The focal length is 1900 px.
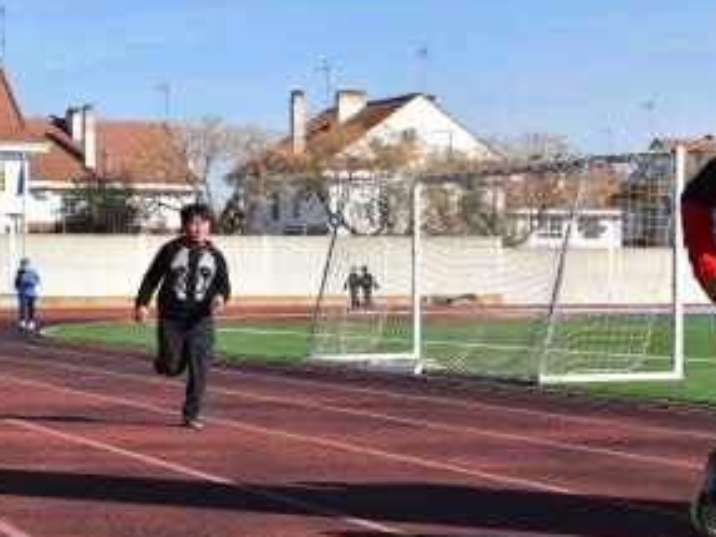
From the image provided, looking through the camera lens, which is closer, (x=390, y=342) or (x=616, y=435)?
(x=616, y=435)

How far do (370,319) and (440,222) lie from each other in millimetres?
12880

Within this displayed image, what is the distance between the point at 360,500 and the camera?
10.7 metres

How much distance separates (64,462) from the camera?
42.1ft

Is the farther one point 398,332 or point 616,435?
point 398,332

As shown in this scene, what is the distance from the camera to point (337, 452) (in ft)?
44.5

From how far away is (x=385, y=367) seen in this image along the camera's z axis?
24905 millimetres

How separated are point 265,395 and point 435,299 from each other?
25.3m

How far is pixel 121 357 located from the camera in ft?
94.0

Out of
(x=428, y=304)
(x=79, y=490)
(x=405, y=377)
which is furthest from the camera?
(x=428, y=304)

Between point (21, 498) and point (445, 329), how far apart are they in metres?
31.0

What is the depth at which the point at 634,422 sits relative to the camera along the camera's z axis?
1648 cm

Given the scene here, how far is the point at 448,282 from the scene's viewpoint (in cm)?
4520

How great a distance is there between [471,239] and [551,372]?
15.2m

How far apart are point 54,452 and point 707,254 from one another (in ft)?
23.8

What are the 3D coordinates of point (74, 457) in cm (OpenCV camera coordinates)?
(-197, 132, 1318)

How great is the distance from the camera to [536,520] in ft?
32.3

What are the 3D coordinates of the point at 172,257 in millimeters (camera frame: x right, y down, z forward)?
(-1586, -95, 16281)

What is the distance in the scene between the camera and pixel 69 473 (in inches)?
479

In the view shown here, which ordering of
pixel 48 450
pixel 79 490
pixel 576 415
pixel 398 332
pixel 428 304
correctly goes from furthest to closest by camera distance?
pixel 428 304
pixel 398 332
pixel 576 415
pixel 48 450
pixel 79 490

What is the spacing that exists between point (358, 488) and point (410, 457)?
1.93 meters

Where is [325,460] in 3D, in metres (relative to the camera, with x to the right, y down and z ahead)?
(-0.22, 1.32, 13.01)

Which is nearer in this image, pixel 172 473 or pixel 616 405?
pixel 172 473
